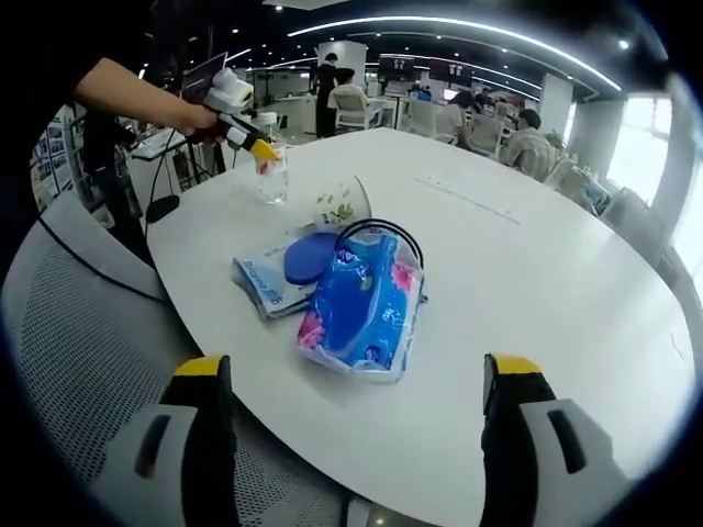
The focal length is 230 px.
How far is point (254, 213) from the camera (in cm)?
40.5
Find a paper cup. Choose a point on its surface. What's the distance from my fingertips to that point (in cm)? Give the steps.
Where the fingertips would meet: at (375, 353), depth ≈ 12.8 cm
Paper cup: at (343, 205), depth ≈ 31.1 cm
Forward = object depth - fingertip depth = 31.1 - 12.8 = 18.3 cm
Right of the fingertips ≈ -2.8 cm
Down from the fingertips ≈ -12.8 cm
Distance = √(forward² + right² + down²) = √(18.3² + (-2.8)² + (-12.8)²) = 22.5 cm
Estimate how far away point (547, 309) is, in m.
0.265
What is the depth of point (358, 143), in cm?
79.9
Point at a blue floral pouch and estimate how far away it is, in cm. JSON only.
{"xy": [357, 326], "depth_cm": 19.6}
